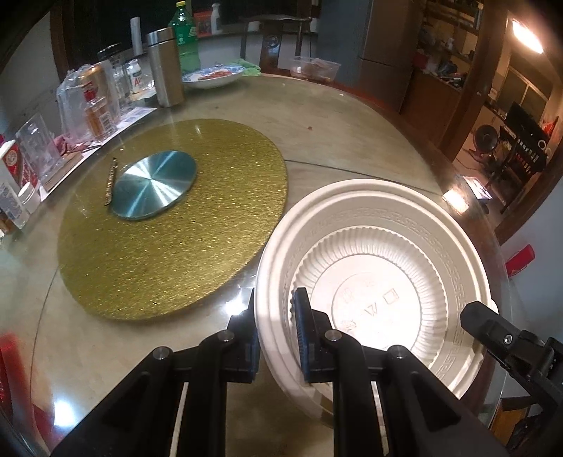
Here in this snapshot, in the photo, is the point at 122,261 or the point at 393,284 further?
the point at 122,261

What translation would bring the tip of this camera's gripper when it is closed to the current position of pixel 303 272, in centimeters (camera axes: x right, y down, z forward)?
(1.5, -1.3, 0.1)

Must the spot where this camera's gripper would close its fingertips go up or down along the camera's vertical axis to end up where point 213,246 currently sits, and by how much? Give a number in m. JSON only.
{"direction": "up", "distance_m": 0.027}

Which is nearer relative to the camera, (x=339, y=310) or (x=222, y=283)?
(x=339, y=310)

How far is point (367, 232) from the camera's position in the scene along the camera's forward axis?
0.143 m

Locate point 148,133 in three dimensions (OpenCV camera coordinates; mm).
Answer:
(-224, -178, 291)

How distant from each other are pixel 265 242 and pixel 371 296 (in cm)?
9.9

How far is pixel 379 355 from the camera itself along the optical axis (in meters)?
0.067

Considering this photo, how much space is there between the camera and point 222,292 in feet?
0.595

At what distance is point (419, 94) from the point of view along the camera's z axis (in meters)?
1.156

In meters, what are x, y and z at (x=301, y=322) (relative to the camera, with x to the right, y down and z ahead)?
(0.010, 0.036, 0.086)

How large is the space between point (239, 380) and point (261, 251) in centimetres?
13.6

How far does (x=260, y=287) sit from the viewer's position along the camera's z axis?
0.087m

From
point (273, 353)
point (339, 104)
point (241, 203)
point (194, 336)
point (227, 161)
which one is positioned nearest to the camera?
point (273, 353)

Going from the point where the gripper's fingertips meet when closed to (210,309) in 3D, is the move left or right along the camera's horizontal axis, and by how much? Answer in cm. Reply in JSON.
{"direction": "left", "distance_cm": 5.8}

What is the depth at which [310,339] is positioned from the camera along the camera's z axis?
7.6 centimetres

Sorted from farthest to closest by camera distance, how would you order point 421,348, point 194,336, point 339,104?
point 339,104
point 194,336
point 421,348

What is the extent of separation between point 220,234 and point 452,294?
0.193 meters

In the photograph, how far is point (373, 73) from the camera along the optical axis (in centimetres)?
97.9

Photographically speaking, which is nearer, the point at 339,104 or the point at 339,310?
the point at 339,310

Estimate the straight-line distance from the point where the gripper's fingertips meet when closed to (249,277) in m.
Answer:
0.065

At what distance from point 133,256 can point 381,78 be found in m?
1.592

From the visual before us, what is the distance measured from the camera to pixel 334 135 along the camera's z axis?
331 millimetres

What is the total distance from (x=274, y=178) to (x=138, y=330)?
0.210 meters

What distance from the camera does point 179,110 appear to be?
0.373 m

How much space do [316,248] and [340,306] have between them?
0.130ft

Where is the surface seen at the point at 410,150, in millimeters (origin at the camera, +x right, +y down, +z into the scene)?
(250, -167, 336)
